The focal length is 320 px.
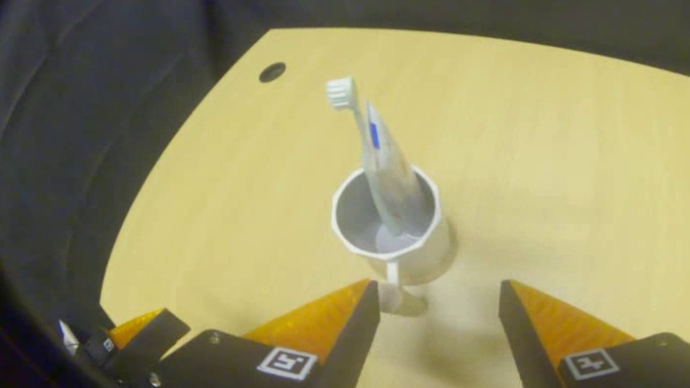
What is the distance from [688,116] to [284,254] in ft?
1.796

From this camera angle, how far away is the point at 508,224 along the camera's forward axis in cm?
26.9

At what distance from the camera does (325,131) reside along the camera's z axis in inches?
16.06

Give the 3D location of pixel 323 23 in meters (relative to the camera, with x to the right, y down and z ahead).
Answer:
(-0.080, -0.446, 0.648)

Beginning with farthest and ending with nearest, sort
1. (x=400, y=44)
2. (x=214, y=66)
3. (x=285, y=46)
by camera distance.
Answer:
(x=214, y=66), (x=285, y=46), (x=400, y=44)

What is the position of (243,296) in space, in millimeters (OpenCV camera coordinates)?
(-128, 139, 344)

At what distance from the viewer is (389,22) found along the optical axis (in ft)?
1.801

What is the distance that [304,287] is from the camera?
1.059 ft

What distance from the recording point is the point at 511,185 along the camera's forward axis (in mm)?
285

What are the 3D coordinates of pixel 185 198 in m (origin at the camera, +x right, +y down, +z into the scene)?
(-0.257, 0.019, 0.452)

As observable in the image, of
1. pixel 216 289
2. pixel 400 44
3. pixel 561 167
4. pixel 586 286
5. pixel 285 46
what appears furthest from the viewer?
pixel 285 46

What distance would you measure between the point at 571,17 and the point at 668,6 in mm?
172

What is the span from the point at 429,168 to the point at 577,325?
0.264 metres

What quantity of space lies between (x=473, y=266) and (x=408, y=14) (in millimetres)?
527

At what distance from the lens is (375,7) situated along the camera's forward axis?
52.9 centimetres

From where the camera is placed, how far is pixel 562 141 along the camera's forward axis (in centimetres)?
27.8

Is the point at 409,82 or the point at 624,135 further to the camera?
the point at 409,82

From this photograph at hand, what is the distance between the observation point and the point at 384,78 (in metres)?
0.420

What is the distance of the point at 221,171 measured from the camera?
0.447 m

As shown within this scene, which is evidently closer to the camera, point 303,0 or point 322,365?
point 322,365

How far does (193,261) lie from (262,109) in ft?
0.922

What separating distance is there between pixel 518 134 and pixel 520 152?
0.029 metres

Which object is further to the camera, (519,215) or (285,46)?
(285,46)
